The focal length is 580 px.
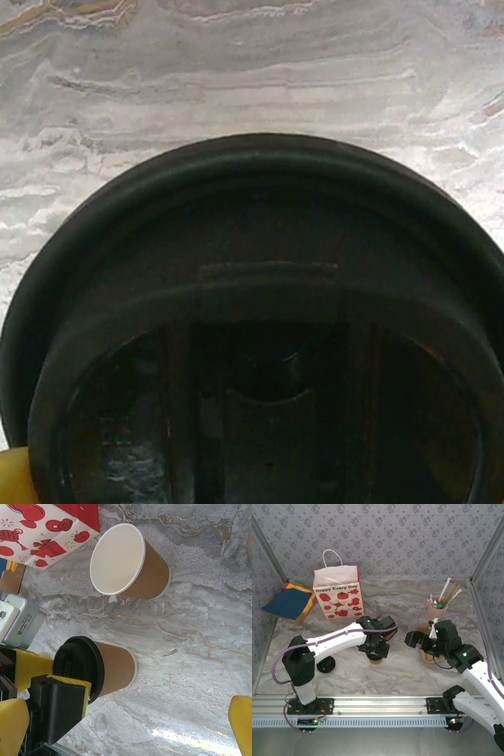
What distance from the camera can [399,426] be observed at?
78mm

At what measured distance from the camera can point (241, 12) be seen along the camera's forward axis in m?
0.165

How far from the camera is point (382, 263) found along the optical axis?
0.238 ft

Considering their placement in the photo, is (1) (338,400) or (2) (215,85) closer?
(1) (338,400)

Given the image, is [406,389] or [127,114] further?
[127,114]

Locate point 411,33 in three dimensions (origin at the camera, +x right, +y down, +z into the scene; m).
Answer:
(0.046, -0.063, 0.165)

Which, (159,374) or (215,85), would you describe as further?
(215,85)

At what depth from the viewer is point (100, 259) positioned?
83mm

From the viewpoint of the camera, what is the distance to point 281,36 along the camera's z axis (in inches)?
6.56

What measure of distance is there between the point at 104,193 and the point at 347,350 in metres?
0.040

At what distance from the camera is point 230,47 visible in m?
0.168

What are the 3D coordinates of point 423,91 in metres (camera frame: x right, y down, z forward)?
(0.051, -0.048, 0.170)

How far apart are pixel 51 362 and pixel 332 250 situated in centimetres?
3.9

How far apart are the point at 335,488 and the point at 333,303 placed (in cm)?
3.2

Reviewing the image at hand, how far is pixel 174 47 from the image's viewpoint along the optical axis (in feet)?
0.552

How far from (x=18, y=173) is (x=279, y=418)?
0.136 m

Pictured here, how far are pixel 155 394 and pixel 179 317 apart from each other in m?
0.014

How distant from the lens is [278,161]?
7.8 cm

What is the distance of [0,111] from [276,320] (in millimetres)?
139

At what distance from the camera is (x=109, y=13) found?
0.545ft

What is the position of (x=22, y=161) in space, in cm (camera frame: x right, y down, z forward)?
(-7.1, -2.8, 17.9)
